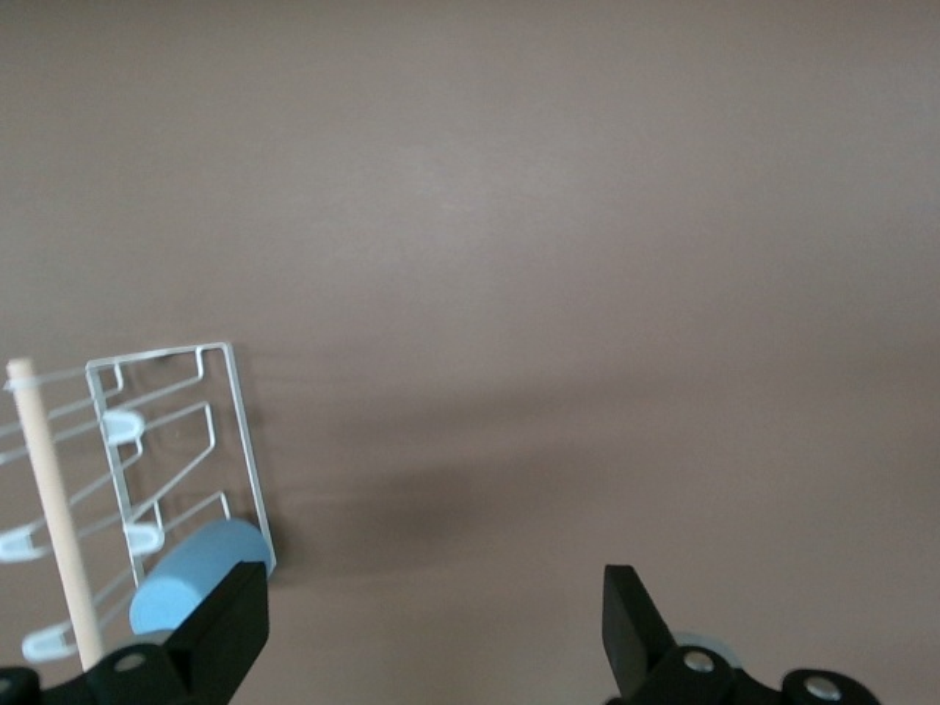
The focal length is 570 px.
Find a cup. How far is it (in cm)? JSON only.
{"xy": [196, 586], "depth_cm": 40.4}
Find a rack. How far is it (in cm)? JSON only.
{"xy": [166, 442], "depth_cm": 53.7}
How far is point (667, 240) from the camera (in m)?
0.523
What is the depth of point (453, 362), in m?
0.534
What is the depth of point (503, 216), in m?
0.517
